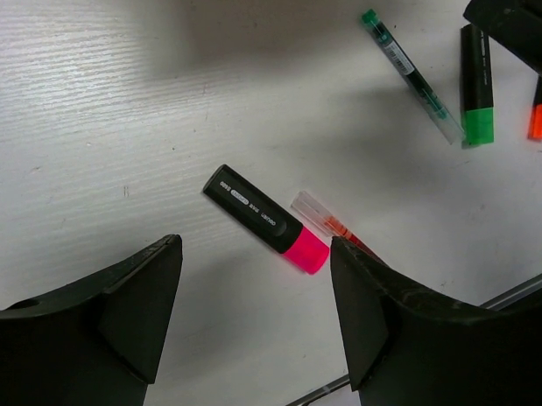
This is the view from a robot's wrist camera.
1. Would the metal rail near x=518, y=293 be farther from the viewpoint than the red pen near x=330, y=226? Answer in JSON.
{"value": true}
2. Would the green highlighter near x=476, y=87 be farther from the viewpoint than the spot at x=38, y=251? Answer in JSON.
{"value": true}
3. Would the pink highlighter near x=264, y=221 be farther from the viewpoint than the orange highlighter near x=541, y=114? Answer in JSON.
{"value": false}
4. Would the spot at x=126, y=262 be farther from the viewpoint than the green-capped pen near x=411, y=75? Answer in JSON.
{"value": false}
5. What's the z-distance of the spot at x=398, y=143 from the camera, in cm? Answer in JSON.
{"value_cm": 29.1}
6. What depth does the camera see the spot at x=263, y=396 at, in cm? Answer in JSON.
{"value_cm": 27.2}
